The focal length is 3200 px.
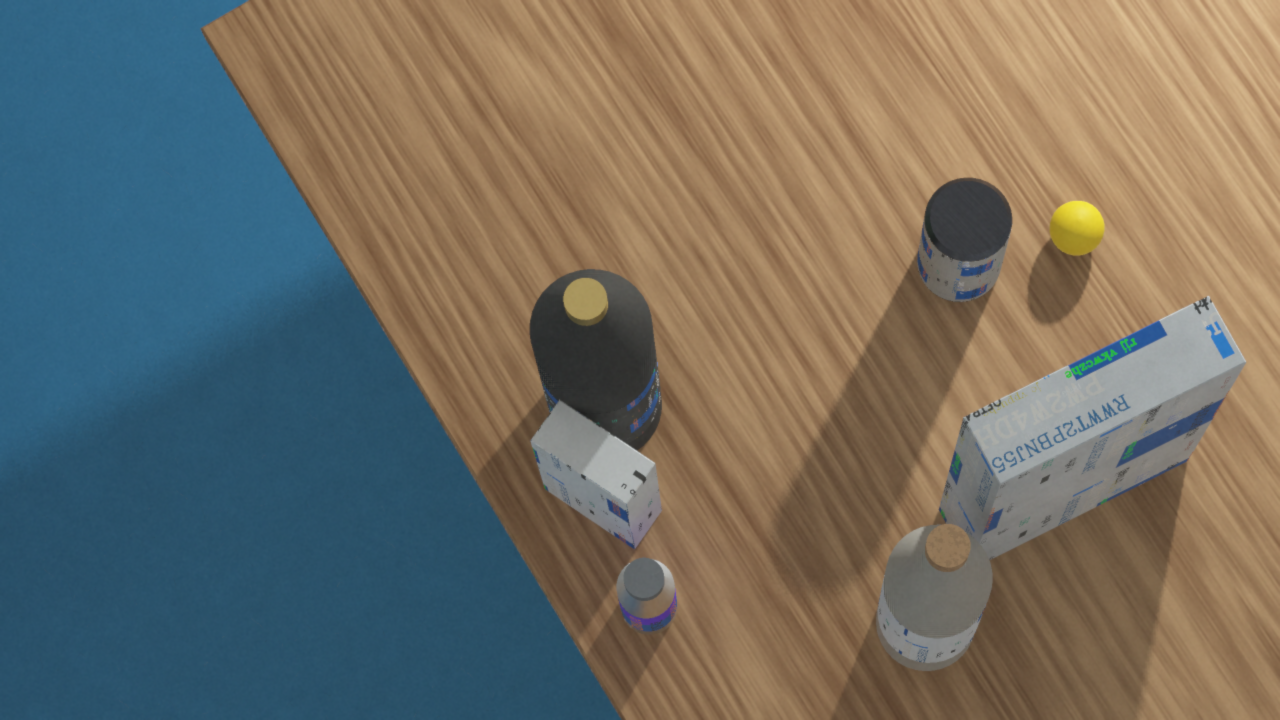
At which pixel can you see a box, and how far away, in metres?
[1090,429], 2.172 metres

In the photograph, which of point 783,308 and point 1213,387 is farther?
point 783,308

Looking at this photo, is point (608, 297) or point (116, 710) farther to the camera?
point (116, 710)

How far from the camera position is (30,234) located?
11.373 ft

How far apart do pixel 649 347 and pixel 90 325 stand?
4.283ft

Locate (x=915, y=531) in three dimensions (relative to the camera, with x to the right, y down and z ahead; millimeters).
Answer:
(196, 122, 2278)

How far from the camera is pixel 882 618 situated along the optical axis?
2373 millimetres

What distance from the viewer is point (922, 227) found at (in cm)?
244.3

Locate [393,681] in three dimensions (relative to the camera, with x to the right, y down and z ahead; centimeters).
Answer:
(-25.6, 33.4, 333.0)

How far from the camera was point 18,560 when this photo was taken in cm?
337.7

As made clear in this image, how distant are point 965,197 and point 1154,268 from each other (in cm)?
19.9

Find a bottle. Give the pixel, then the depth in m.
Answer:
(599, 353), 2.244 m

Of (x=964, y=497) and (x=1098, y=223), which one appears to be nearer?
(x=964, y=497)

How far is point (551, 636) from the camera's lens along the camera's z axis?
10.946 feet

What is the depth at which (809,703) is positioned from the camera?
2442 millimetres

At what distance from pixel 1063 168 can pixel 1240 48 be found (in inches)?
6.88

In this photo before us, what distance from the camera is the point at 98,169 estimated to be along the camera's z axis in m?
3.48

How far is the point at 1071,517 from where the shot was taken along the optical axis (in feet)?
8.07

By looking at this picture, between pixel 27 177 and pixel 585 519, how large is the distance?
122.1cm
